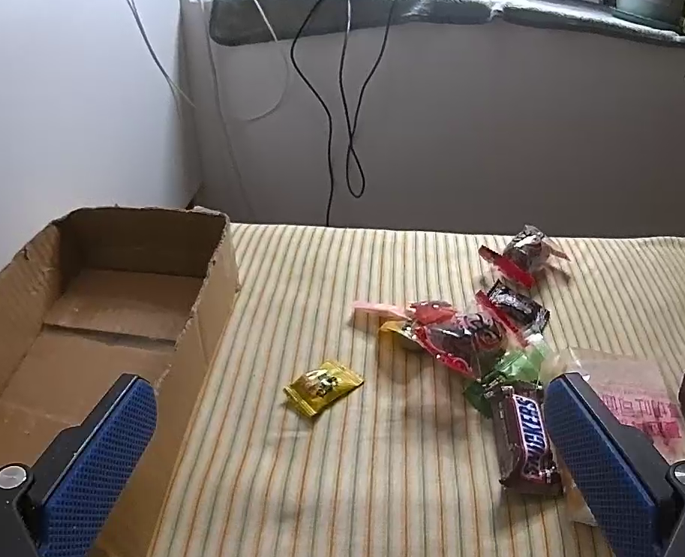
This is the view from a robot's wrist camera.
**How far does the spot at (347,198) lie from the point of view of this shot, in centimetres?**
About 75.9 centimetres

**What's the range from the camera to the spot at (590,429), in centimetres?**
About 8.2 centimetres

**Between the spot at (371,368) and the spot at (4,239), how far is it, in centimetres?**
About 33.2 centimetres

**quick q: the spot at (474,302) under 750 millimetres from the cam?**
Yes

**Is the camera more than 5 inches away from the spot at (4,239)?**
Yes

